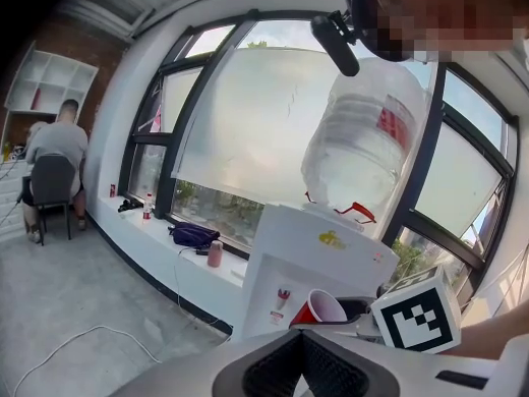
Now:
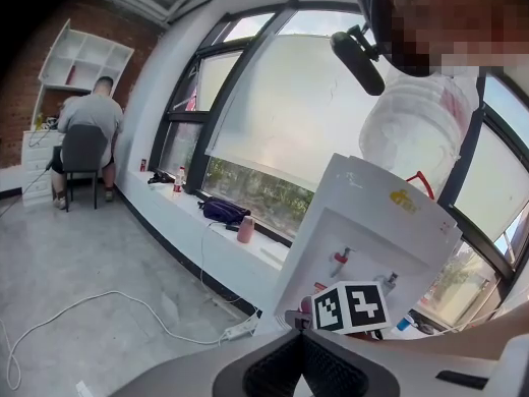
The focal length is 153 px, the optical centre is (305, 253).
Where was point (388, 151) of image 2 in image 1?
[320, 188]
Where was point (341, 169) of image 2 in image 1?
[273, 218]
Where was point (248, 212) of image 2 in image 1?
[217, 234]
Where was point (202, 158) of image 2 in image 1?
[169, 181]
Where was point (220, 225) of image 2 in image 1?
[190, 251]
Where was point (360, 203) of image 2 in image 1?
[293, 246]
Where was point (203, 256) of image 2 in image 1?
[178, 282]
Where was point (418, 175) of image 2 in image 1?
[354, 206]
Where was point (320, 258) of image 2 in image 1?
[271, 290]
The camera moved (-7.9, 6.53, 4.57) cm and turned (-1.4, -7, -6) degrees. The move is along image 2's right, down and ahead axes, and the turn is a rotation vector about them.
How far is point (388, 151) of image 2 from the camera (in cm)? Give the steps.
In image 1: (320, 188)
Lens distortion: too large to triangulate
Depth ≈ 25.7 cm
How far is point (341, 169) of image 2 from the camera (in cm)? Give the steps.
In image 1: (273, 218)
Lens distortion: too large to triangulate
Depth ≈ 23.8 cm
